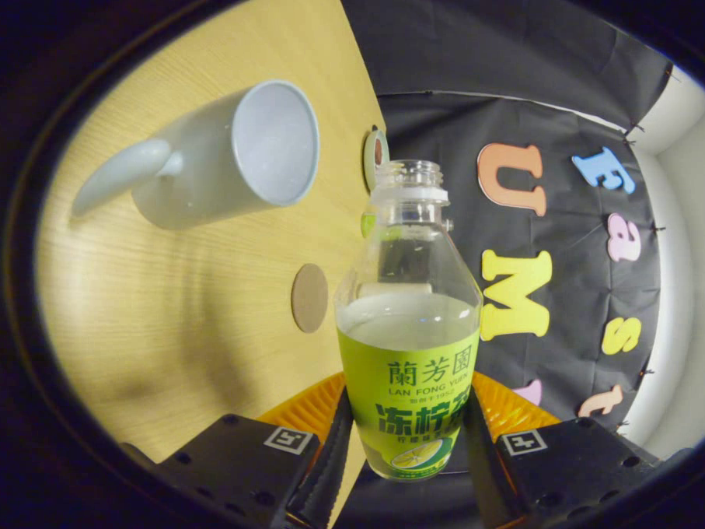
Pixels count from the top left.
<question>What's the range from the camera to the point at (416, 158)? Tell me briefly.</question>
<answer>Around 774 millimetres.</answer>
<question>How far back from the lens is the point at (462, 124)? Tell me briefly.</question>
<answer>Around 732 millimetres.</answer>
<question>Check whether the point at (372, 352) lies at a greater depth than the point at (469, 202).</question>
<answer>nope</answer>
<question>What is the distance between the camera and the point at (220, 153)? Tell me briefly.</question>
<answer>About 101 millimetres.</answer>
<question>Tell me the distance from the viewpoint to the point at (408, 295). Tell me briefly.</question>
<answer>Around 85 millimetres.</answer>
<question>What distance separates the point at (469, 202) from the point at (372, 352)? Tell me briefly.</question>
<answer>approx 797 millimetres</answer>
